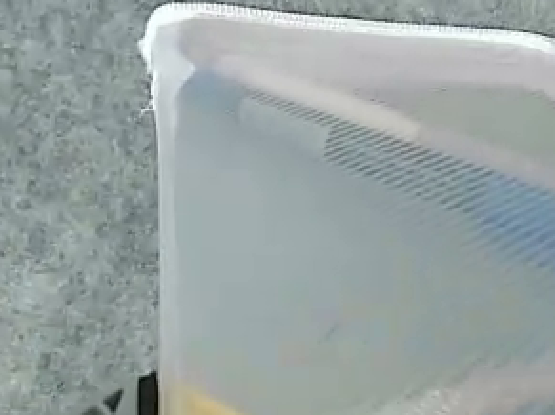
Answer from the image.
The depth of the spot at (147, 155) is two hundred eighty-five millimetres.
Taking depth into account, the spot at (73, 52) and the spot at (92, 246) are sixty-five millimetres apart.
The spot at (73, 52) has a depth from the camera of two hundred eighty-six millimetres.
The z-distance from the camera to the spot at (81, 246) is two hundred seventy-eight millimetres.
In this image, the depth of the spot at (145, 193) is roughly two hundred eighty-three millimetres.
